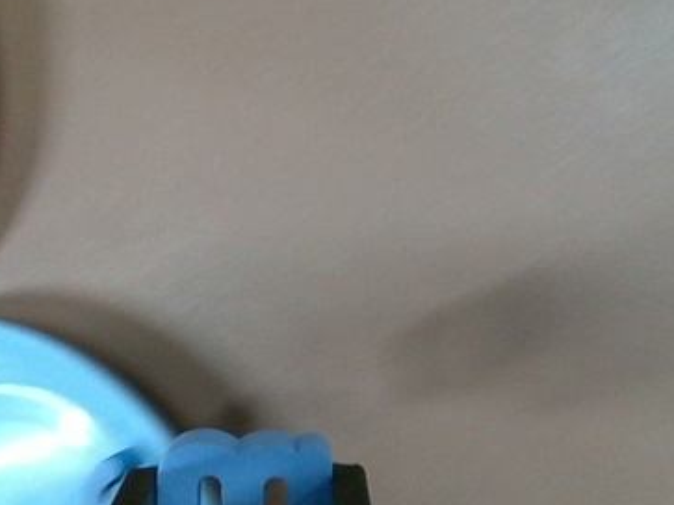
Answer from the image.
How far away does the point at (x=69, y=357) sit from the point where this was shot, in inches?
Roughly 9.7 inches from the viewpoint.
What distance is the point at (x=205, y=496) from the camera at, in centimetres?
Maybe 17.5 centimetres.
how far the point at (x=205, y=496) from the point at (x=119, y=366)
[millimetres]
Close to 94 millimetres.
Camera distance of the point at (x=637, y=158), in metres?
Looks like 0.213 metres.
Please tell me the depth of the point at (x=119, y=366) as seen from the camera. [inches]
Its depth is about 10.0 inches.
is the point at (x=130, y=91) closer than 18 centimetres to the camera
no
